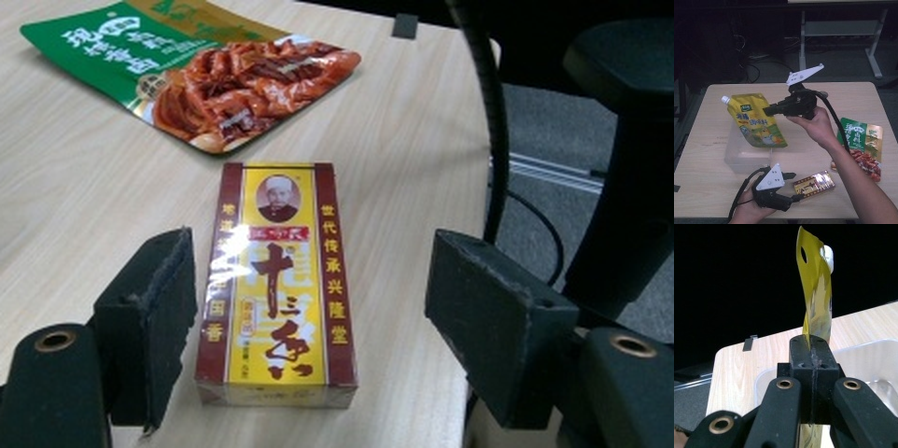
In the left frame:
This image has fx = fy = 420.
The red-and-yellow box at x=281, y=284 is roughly 57 mm across.
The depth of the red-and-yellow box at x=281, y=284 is 175 mm.
